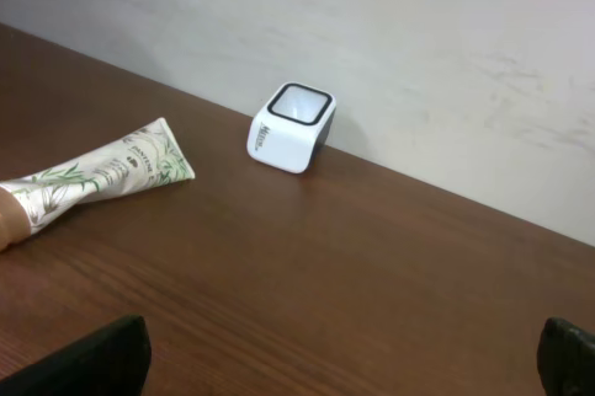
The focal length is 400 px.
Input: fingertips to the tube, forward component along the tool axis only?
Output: Something like 18.7 cm.
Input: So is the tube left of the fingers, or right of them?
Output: Should be left.
